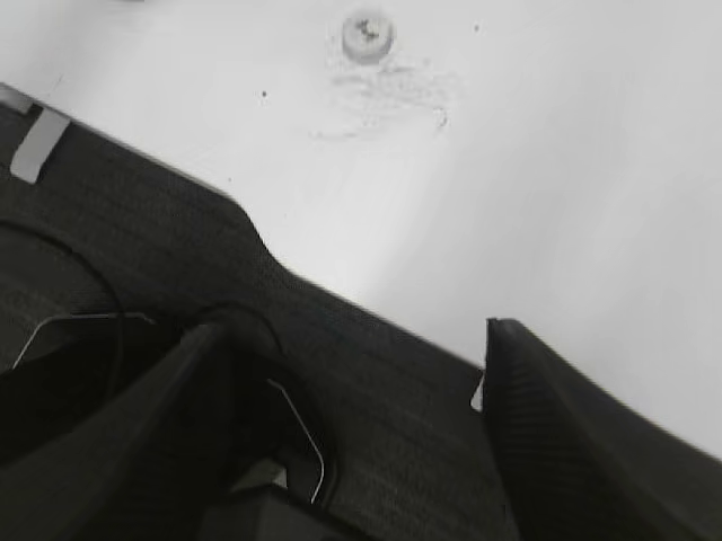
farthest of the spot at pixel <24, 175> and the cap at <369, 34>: The spot at pixel <24, 175>
